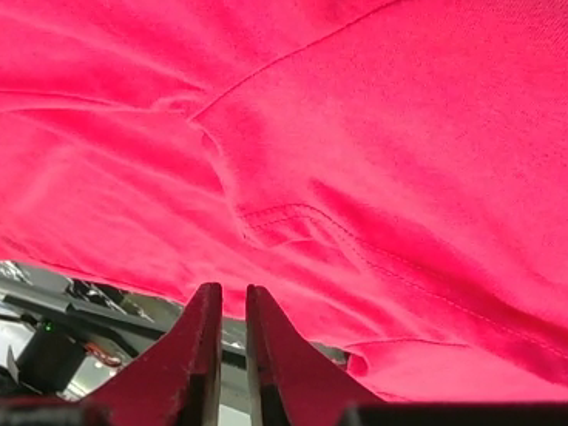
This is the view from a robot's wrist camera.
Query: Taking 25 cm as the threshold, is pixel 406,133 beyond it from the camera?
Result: no
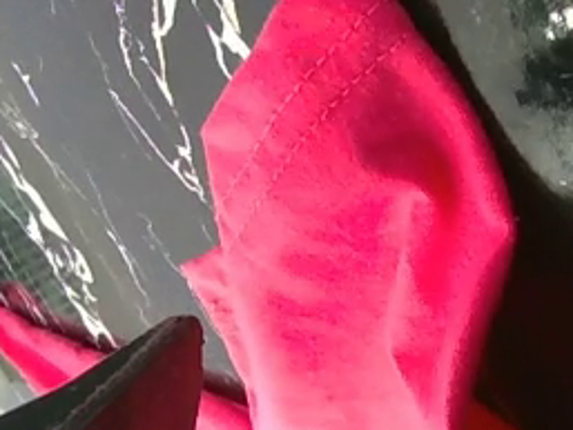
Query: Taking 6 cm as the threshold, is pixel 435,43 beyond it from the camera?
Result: yes
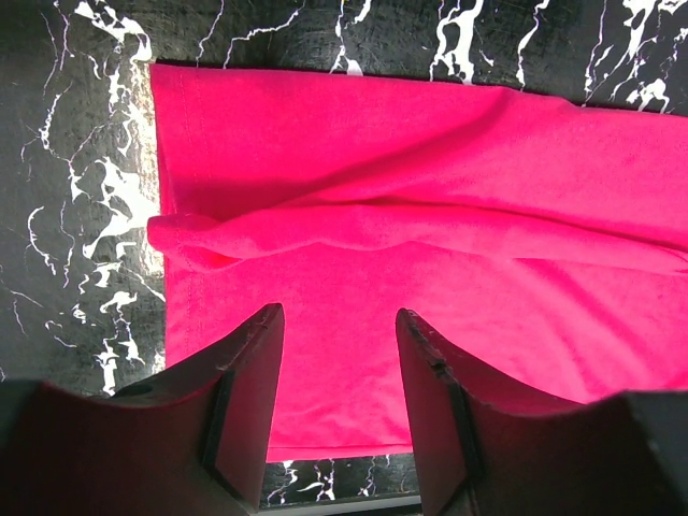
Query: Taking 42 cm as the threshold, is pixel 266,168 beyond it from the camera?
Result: no
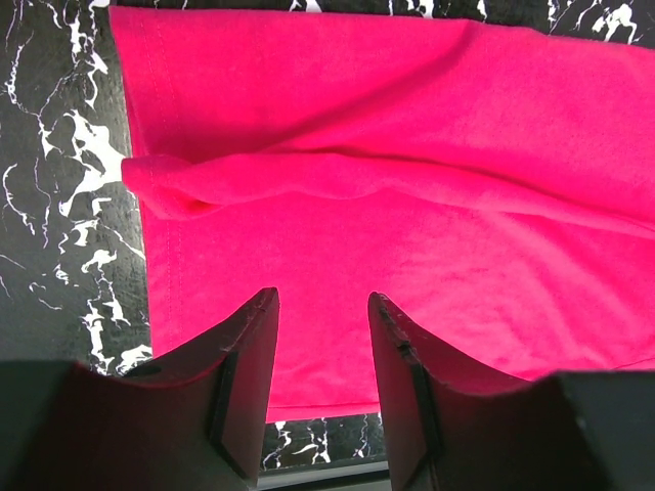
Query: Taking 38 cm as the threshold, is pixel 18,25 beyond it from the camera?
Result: no
